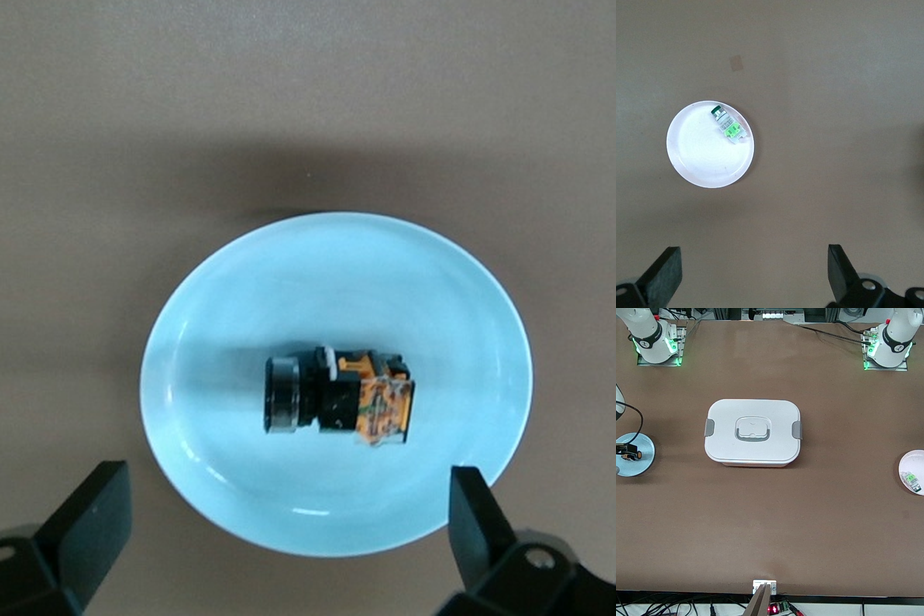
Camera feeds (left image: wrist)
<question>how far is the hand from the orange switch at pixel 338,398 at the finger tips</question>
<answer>~0.077 m.</answer>
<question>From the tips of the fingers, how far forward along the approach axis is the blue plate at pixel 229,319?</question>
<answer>~0.097 m.</answer>
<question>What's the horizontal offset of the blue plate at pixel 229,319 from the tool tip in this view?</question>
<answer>Left: 0.036 m.</answer>
